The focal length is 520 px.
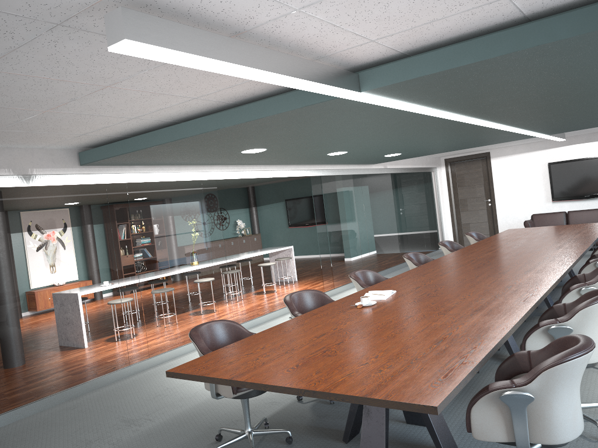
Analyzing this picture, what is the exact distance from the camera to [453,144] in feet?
23.8

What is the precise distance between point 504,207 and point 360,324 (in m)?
9.45

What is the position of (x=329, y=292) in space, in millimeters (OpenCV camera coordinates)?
(472, 1056, 7971)

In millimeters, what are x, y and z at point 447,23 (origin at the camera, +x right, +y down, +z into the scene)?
(695, -942, 2432)

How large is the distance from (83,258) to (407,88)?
331cm

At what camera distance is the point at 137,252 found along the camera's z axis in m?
5.22

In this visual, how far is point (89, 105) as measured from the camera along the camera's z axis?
315cm

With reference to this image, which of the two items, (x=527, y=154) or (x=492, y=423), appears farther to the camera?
(x=527, y=154)

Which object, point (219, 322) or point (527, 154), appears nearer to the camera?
point (219, 322)

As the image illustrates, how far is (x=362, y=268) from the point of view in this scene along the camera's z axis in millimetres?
8908

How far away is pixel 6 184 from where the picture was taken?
13.9 ft

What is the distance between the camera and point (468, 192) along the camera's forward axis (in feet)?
39.0

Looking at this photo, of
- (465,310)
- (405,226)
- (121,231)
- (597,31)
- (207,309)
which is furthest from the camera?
(405,226)

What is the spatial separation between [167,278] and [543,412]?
423cm

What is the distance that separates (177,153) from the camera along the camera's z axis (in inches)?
181

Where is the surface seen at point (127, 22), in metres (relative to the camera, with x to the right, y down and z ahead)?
(-0.56, -0.66, 1.70)

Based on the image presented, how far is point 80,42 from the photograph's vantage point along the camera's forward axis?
210cm

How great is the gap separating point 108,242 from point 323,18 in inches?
140

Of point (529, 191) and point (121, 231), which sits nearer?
point (121, 231)

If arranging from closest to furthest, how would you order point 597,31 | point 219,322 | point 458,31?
point 597,31 < point 458,31 < point 219,322

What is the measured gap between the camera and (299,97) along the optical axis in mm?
3217

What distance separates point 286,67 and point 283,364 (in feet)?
4.51

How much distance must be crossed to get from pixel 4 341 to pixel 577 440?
4.08 meters
